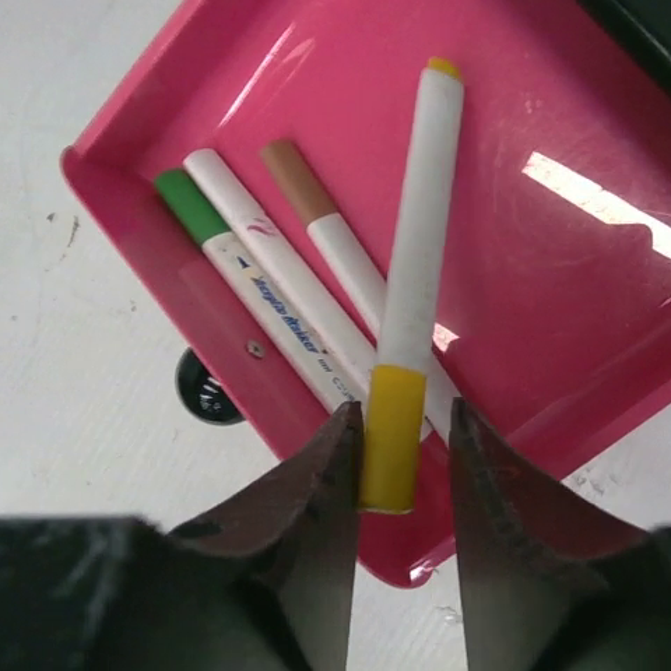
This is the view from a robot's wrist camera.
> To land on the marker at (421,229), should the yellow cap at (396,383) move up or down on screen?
up
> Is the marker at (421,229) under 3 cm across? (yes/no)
yes
